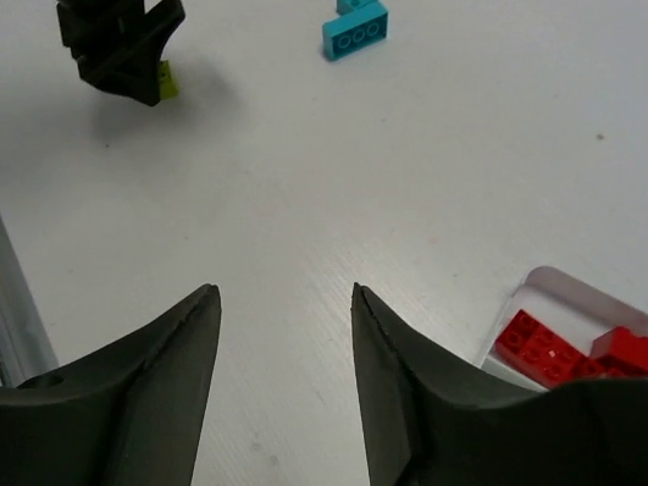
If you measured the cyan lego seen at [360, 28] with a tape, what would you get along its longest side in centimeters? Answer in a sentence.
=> Physically, the cyan lego seen at [360, 28] is about 7.0 centimetres in length.
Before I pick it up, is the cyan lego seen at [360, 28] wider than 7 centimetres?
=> No.
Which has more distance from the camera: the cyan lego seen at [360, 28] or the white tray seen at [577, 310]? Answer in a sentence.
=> Out of the white tray seen at [577, 310] and the cyan lego seen at [360, 28], the one further from the camera is the cyan lego.
